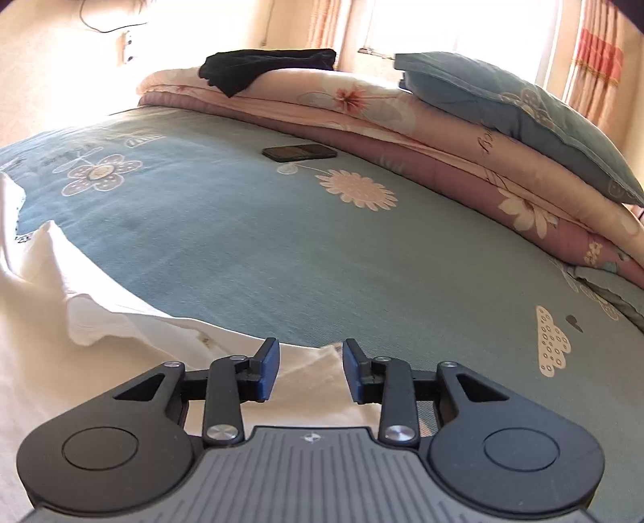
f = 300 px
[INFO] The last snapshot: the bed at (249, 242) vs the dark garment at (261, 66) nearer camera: bed
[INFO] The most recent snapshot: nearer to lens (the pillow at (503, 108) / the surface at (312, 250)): surface at (312, 250)
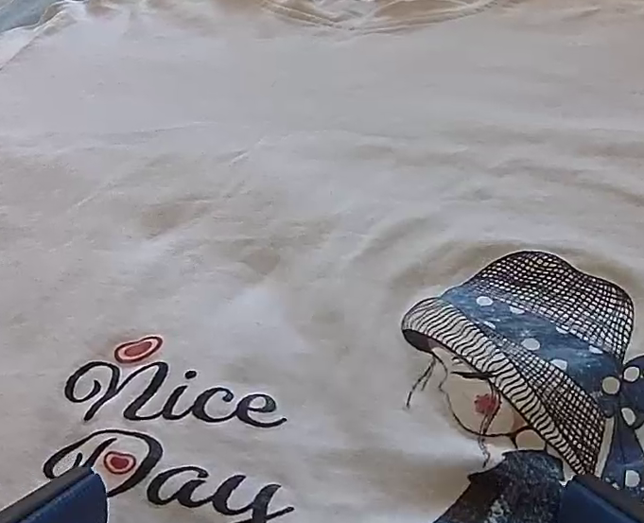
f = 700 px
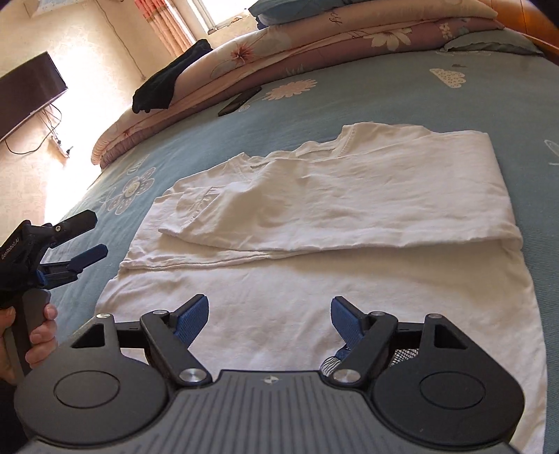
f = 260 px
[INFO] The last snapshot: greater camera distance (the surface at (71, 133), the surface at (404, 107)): surface at (71, 133)
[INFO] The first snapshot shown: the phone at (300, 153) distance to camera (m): 0.604
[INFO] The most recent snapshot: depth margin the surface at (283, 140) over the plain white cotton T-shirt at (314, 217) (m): 0.146
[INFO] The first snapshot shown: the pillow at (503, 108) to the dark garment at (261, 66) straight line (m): 0.624
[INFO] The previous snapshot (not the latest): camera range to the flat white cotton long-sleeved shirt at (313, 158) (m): 0.263
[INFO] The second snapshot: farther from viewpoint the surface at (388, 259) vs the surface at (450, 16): surface at (450, 16)
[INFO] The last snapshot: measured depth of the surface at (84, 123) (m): 1.495
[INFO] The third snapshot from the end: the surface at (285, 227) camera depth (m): 0.371
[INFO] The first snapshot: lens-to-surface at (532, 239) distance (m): 0.525
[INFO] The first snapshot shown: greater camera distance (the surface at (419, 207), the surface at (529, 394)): surface at (419, 207)
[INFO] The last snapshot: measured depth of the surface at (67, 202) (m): 1.393
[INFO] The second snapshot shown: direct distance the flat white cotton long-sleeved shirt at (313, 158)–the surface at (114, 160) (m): 0.087
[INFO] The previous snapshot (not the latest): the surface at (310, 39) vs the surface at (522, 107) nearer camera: surface at (522, 107)
